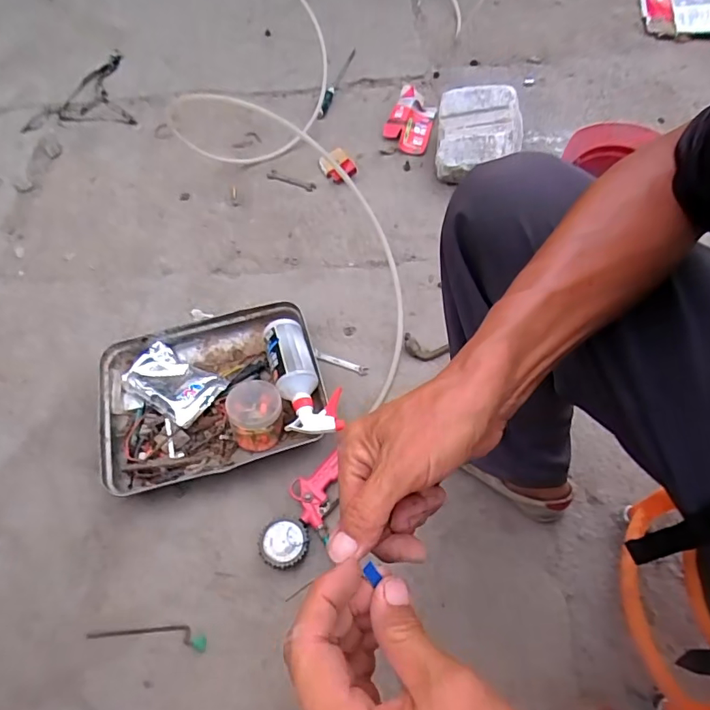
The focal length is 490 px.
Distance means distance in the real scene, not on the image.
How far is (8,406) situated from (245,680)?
63.4 cm

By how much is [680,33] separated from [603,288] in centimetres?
144.6

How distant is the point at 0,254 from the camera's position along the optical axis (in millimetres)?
1102

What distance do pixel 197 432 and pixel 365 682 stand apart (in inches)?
24.52

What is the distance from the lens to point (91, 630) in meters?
0.689

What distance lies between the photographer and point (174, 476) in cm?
74.1

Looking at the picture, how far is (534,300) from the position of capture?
31.6 centimetres

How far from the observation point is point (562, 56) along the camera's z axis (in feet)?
4.302

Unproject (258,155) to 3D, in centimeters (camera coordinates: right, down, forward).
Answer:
(-23.7, -49.3, 123.8)

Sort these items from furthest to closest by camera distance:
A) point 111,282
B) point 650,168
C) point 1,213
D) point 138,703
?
point 1,213
point 111,282
point 138,703
point 650,168

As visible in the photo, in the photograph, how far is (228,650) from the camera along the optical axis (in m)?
0.661

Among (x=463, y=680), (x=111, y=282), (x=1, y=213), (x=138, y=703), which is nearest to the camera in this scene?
(x=463, y=680)

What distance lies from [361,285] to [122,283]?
19.38 inches

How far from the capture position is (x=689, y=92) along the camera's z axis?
1188mm

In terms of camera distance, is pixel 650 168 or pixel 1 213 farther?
pixel 1 213

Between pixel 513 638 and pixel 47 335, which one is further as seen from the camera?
pixel 47 335

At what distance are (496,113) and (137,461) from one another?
37.92 inches

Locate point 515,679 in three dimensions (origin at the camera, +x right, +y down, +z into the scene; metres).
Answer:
(0.208, 0.417, 0.625)

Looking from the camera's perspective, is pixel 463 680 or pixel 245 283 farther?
pixel 245 283

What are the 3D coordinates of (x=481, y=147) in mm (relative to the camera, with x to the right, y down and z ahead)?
(269, -439, 1047)

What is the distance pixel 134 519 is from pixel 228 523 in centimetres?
14.5

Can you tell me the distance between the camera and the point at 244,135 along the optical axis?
49.23 inches

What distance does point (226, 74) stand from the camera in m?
1.317
